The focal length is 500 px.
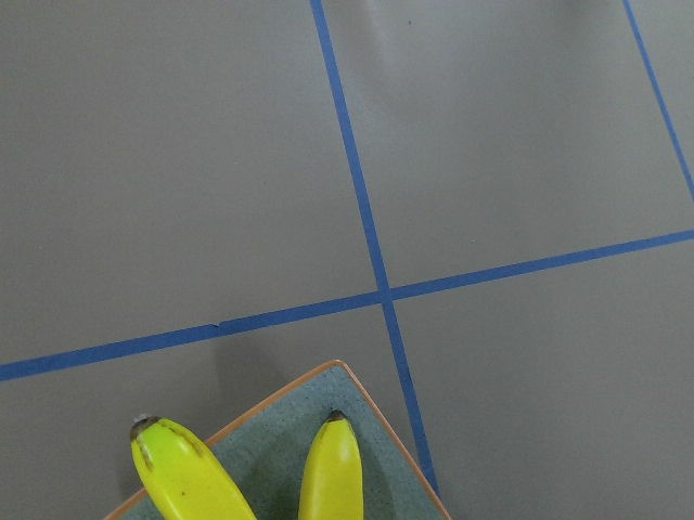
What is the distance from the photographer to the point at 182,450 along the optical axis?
0.252 m

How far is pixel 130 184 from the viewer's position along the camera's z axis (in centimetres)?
36.0

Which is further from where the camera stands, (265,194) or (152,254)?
(265,194)

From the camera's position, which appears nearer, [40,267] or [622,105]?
[40,267]

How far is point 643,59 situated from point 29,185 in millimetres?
640

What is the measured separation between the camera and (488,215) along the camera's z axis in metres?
0.461

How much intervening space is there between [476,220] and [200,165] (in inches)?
9.57

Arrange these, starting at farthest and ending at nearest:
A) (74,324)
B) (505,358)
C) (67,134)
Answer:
(505,358), (67,134), (74,324)

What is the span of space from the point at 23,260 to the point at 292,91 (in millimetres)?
237

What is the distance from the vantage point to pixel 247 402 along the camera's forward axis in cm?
35.5

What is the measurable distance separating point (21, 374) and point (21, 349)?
1.6 centimetres

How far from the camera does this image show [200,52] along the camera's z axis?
0.400 m

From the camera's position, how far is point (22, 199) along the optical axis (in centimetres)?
33.5

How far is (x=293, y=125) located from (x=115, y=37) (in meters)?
0.147

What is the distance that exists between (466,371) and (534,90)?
298mm

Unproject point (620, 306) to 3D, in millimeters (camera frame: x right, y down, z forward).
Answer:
(268, 43, 491)

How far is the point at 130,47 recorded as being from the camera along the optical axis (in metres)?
0.382

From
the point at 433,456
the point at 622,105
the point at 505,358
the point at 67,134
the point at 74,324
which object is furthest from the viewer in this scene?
the point at 622,105

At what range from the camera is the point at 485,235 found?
455mm

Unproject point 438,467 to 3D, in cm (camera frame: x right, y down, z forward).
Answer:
(7.2, 16.1, 39.3)

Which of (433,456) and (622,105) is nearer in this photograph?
(433,456)

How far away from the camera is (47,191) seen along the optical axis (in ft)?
1.120

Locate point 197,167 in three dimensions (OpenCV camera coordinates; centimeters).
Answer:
(-11.2, -7.2, 38.0)
